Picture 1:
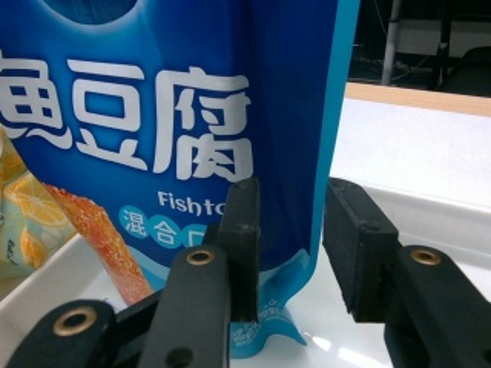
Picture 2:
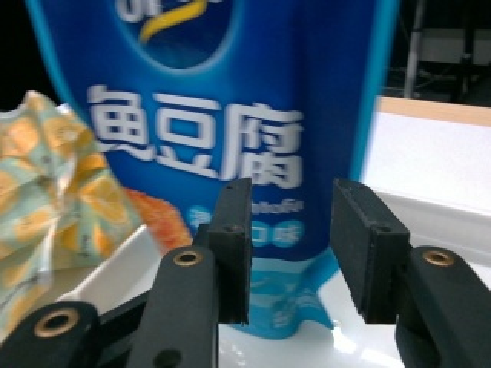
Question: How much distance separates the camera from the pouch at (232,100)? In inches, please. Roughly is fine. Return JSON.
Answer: {"value_in": 5}

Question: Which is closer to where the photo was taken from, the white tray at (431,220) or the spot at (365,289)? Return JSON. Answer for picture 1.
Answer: {"value": "spot at (365,289)"}

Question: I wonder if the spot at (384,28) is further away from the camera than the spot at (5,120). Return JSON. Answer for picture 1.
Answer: {"value": true}

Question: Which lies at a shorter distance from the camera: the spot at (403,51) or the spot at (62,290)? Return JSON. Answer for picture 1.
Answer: {"value": "spot at (62,290)"}

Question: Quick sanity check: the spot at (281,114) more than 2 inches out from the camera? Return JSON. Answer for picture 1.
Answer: {"value": true}

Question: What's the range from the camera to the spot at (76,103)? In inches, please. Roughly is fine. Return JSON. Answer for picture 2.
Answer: {"value_in": 7}

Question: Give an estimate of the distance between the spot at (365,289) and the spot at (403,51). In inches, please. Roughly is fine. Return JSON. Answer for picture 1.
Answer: {"value_in": 68}

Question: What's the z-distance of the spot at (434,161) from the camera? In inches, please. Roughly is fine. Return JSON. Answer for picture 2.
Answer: {"value_in": 13}

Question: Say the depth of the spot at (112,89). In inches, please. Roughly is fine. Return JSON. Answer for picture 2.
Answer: {"value_in": 7}

